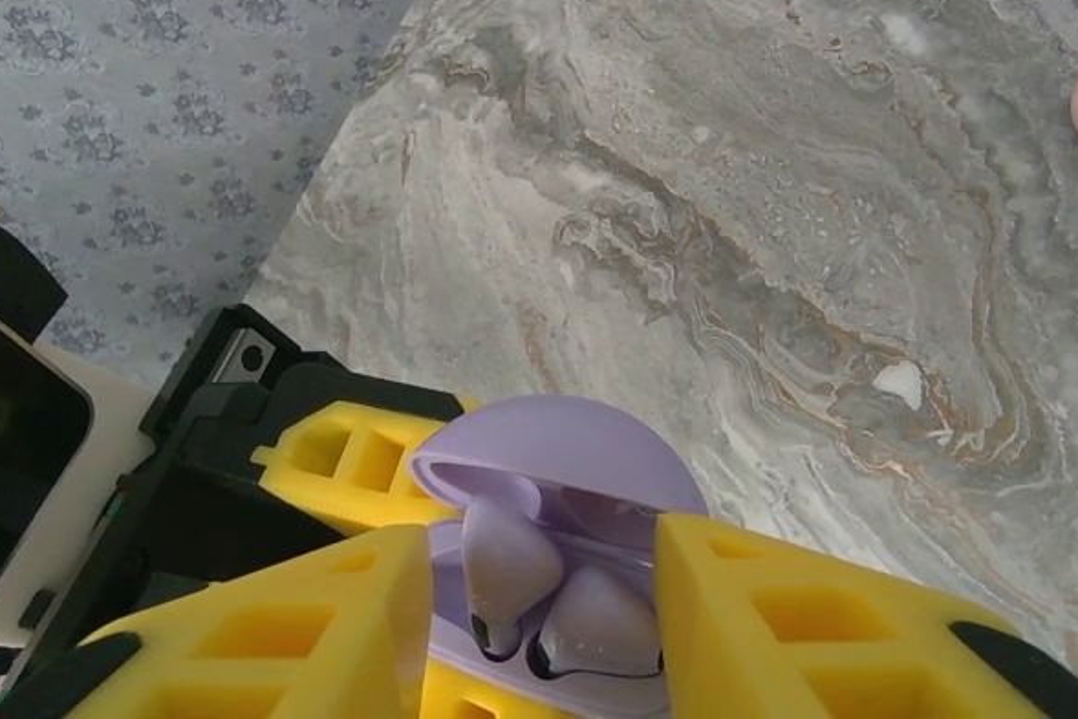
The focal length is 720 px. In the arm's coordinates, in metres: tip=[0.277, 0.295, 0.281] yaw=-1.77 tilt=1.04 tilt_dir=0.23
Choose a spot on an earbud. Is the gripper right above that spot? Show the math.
Earbud: pixel (513, 564)
Spot straight below the gripper: (580, 555)
Offset right in the image: about -0.008 m
Offset up in the image: about -0.001 m
Image right, in the arm's axes = (cos(yaw), sin(yaw)) = (cos(-1.77), sin(-1.77)) = (-0.198, -0.980)
Image up, in the arm's axes = (-sin(yaw), cos(yaw)) = (0.980, -0.198)
Move = offset right * image right + offset up * image up = -0.008 * (-0.198, -0.980) + (-0.001) * (0.980, -0.198) = (0.001, 0.008) m
Target = tip + move = (0.277, 0.295) + (0.001, 0.008) = (0.278, 0.303) m
Distance to move = sqrt(0.001^2 + 0.008^2) = 0.008 m
Lined up (within 0.02 m)? 0.008 < 0.02, so yes
